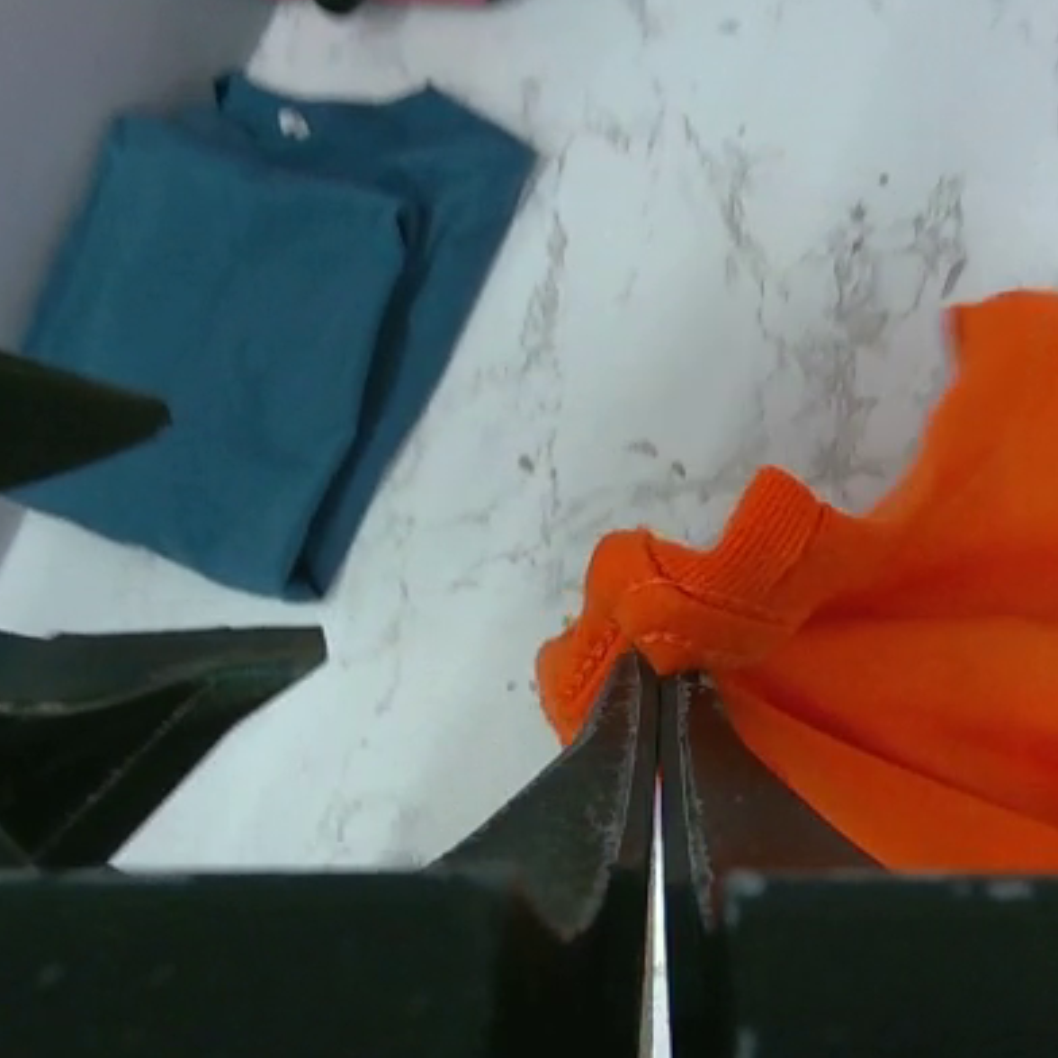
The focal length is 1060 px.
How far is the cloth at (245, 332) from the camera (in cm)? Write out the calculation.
Actual size: about 26.8 cm
Edges: (157, 548), (340, 104)
Apparent size = sqrt((340 - 157)^2 + (548 - 104)^2) = 480 px
Depth = focal length * actual size / apparent size = 1060 * 26.8 / 480 = 59.2 cm
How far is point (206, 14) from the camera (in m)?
0.651
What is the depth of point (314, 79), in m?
0.618
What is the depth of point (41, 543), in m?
0.612
